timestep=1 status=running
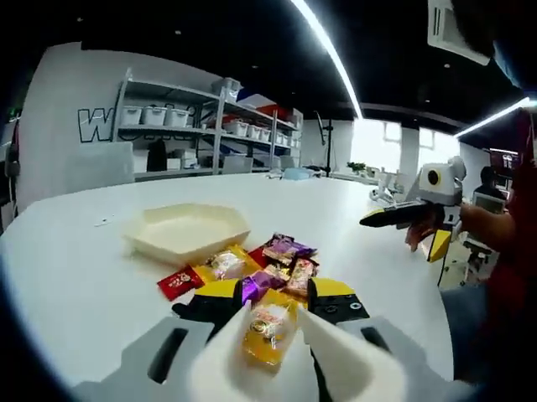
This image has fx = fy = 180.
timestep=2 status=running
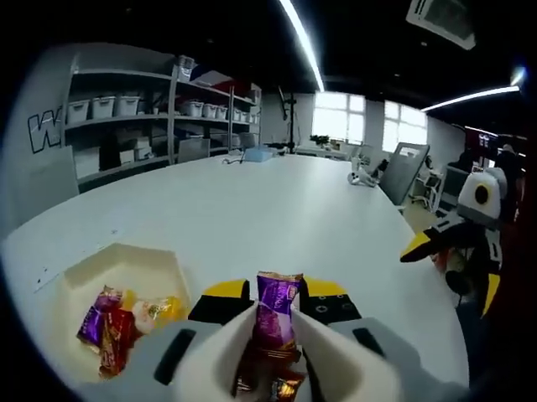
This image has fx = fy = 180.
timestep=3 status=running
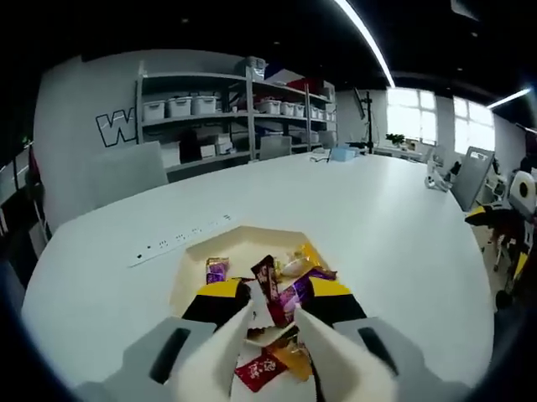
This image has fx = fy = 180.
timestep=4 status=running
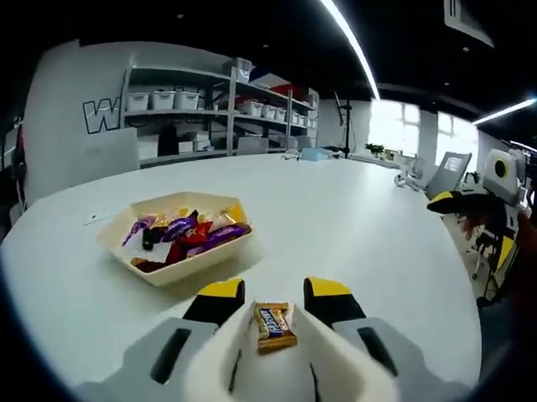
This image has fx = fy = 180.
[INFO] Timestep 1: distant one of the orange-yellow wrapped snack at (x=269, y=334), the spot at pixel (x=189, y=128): The spot at pixel (x=189, y=128)
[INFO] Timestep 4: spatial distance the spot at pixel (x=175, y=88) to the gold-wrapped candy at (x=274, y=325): 284 cm
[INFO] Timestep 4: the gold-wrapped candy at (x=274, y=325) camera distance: 10 cm
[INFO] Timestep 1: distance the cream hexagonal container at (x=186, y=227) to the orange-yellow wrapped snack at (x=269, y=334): 25 cm
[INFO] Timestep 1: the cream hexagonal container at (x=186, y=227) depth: 29 cm
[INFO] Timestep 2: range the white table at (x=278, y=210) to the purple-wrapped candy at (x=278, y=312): 32 cm
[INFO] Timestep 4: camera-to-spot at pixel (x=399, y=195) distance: 48 cm
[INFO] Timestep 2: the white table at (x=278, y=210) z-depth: 41 cm
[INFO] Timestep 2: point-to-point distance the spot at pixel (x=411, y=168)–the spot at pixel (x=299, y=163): 71 cm
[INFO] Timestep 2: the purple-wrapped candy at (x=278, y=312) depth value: 9 cm
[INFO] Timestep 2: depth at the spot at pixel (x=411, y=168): 68 cm
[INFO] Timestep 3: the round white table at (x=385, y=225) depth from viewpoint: 33 cm
